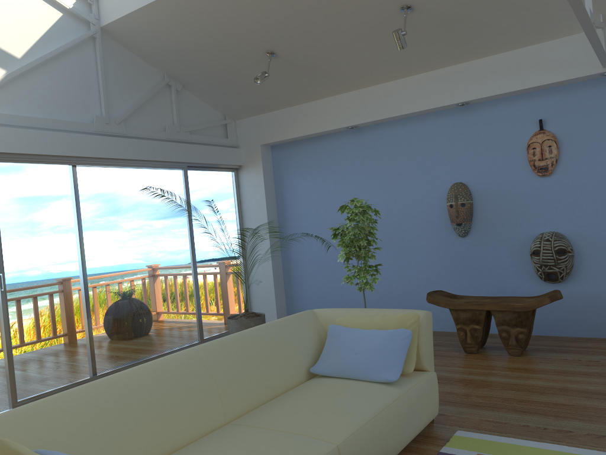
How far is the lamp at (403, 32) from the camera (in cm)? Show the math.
Endpoints: (405, 5), (398, 50)
True span ≈ 36.8 cm
Apparent span = √((405 − 398)² + (50 − 5)²) = 46 px
Focal length ≈ 520 px
Distance from the camera = focal length × true span / apparent span = 520 × 36.8 / 46 = 416.0 cm
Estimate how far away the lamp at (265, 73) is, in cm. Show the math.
Endpoints: (273, 51), (257, 84)
True span ≈ 34.5 cm
Apparent span = √((273 − 257)² + (84 − 51)²) = 37 px
Distance from the camera = focal length × true span / apparent span = 520 × 34.5 / 37 = 484.9 cm
